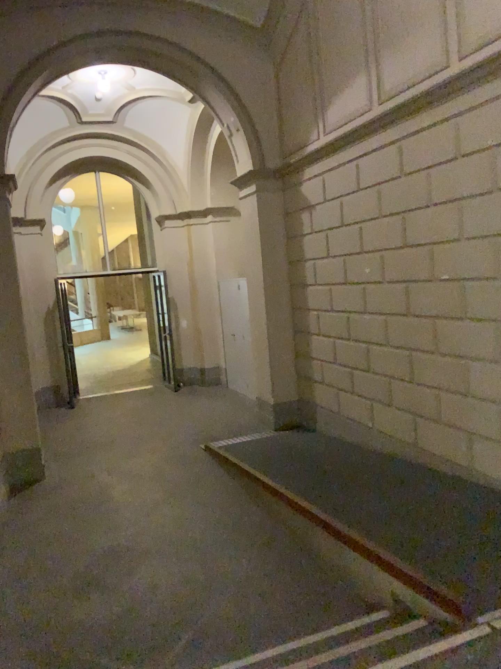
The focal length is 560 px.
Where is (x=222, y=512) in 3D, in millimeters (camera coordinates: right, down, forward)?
(-243, 1466, 4539)

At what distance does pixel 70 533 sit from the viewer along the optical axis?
172 inches

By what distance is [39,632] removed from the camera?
3.19 meters

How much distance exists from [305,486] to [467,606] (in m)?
2.12

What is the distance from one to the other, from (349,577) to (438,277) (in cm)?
222

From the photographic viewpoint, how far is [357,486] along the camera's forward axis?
14.0 feet

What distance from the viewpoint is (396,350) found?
4.87m

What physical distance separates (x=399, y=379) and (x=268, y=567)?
205cm

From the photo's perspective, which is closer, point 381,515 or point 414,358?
point 381,515

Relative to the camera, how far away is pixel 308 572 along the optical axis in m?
3.57

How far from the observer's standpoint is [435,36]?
155 inches

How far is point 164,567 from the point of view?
3.77 m

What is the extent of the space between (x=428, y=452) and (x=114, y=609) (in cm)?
266

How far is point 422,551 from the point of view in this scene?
301 cm

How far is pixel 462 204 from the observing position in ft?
12.6

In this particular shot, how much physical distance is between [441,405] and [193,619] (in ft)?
7.85

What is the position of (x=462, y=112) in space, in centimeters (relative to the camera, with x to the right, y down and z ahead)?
(142, -148, 374)

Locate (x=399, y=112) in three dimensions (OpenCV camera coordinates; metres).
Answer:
(1.16, -1.73, 4.38)

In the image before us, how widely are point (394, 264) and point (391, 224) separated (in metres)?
0.33
